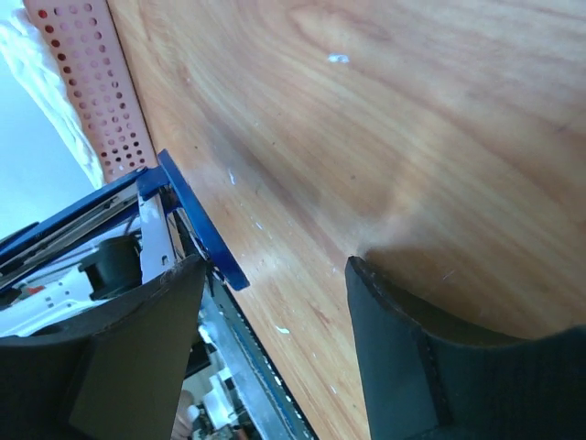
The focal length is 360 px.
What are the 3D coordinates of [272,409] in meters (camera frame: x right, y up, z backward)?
(-0.026, -0.279, -0.515)

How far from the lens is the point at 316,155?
0.483ft

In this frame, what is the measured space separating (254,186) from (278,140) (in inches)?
2.35

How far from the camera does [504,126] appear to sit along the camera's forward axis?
0.076 m

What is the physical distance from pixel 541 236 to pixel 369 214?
60 mm

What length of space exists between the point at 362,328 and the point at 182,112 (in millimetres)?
262

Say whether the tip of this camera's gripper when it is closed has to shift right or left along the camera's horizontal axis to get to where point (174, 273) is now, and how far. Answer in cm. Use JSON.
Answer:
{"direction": "left", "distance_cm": 3.2}

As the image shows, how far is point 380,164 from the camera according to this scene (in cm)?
11.5

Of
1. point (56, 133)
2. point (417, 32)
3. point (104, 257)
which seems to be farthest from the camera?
point (56, 133)

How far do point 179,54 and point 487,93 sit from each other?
0.777 ft

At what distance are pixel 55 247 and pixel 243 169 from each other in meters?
0.137

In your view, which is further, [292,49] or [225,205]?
[225,205]

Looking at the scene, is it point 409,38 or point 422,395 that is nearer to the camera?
point 422,395

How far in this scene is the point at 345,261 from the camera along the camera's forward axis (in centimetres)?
16.2

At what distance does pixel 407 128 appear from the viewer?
0.100 meters

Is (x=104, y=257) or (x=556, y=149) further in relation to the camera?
(x=104, y=257)

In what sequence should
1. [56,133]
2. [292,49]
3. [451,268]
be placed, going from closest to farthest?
[451,268]
[292,49]
[56,133]

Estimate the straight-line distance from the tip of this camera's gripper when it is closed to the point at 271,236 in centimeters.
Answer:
8.7

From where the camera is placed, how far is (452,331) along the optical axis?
0.073 m

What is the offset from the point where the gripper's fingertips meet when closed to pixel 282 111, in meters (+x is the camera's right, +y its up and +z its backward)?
(0.003, 0.067, -0.008)

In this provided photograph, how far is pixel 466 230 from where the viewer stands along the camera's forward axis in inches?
3.76

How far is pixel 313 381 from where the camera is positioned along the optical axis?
28.6 cm

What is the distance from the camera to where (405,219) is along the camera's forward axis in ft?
0.379

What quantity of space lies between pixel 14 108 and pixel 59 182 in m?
0.173

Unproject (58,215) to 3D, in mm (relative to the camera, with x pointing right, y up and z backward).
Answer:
(-158, 1, -240)

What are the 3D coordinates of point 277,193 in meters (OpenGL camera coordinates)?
(-0.007, 0.013, -0.198)

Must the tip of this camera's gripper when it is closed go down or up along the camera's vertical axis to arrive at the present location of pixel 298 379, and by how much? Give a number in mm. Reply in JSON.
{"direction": "down", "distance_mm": 130}
